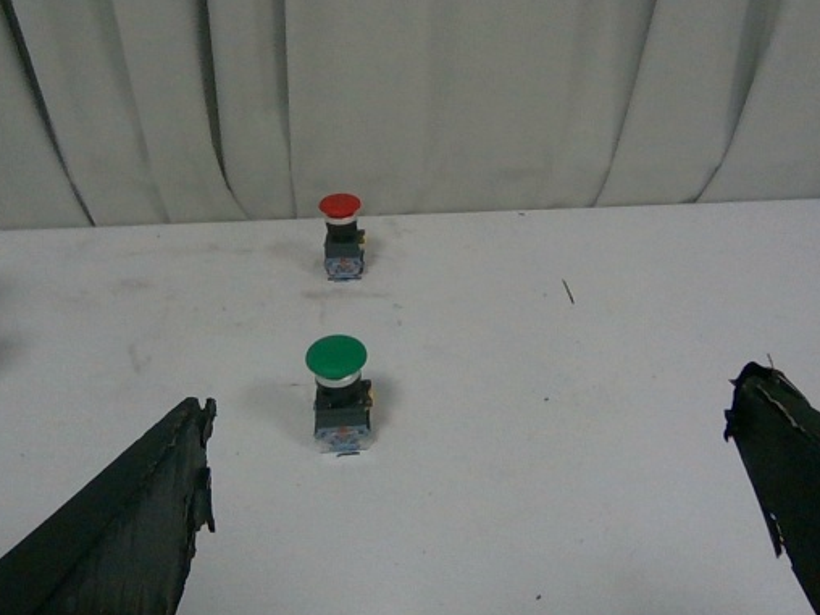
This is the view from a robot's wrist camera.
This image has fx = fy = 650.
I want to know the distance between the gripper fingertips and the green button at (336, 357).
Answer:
30.6 cm
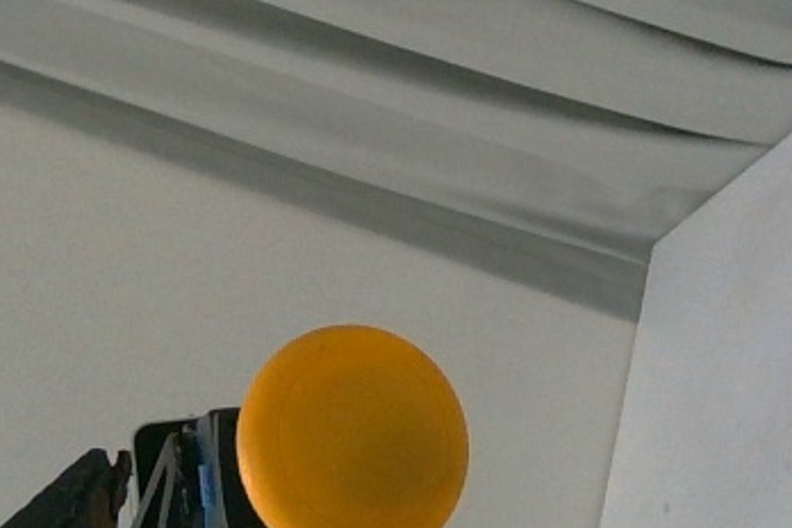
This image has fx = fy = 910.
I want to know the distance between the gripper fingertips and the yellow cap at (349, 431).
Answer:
4.1 cm
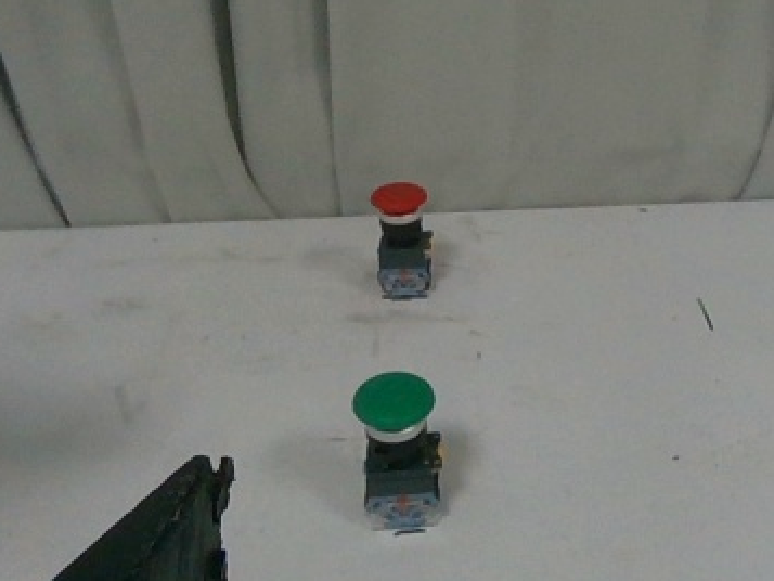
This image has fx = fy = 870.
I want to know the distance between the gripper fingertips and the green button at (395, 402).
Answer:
30.6 cm
